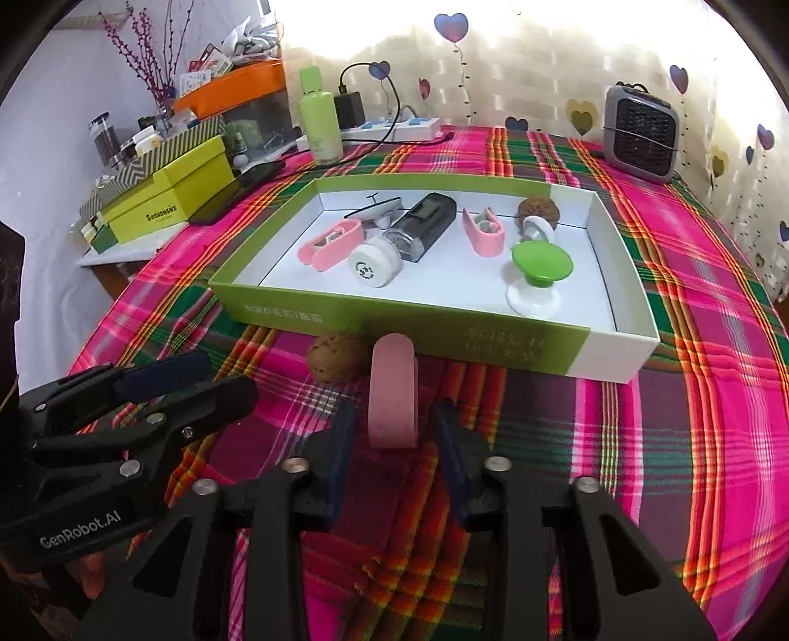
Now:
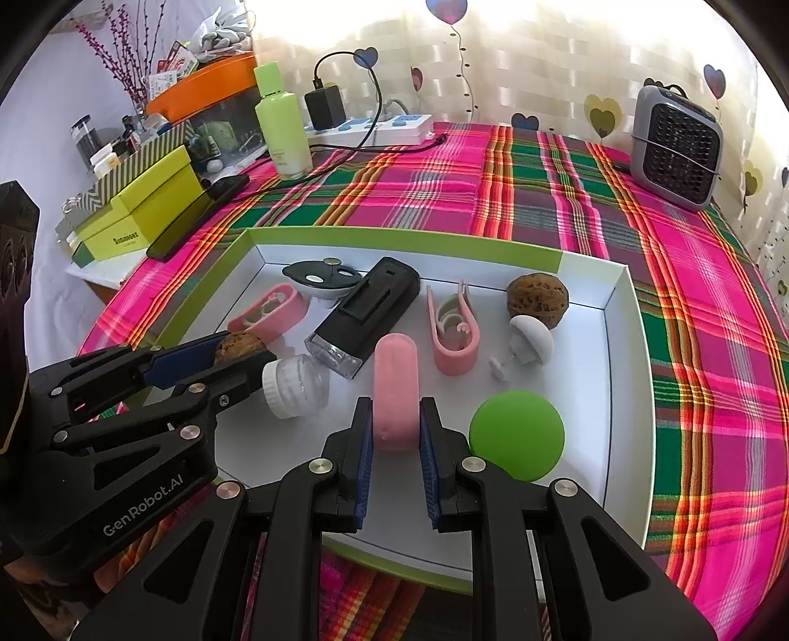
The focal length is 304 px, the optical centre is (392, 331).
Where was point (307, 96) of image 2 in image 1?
[335, 99]
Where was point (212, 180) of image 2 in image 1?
[243, 169]
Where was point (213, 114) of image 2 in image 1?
[241, 113]
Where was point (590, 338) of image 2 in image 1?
[578, 241]
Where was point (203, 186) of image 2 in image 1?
[234, 174]
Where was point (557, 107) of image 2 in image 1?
[543, 111]
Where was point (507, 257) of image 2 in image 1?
[514, 190]
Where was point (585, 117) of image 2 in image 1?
[566, 119]
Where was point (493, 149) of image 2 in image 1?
[492, 143]
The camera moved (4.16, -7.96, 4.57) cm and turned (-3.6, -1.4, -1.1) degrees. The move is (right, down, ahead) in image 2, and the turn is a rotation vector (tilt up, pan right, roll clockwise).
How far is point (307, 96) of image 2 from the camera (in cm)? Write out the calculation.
Match in image 1: (335, 99)
Lens distortion: too large to triangulate
Depth ≈ 32.7 cm
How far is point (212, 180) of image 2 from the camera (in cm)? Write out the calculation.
Match in image 1: (243, 169)
Lens distortion: too large to triangulate
Depth ≈ 42.8 cm
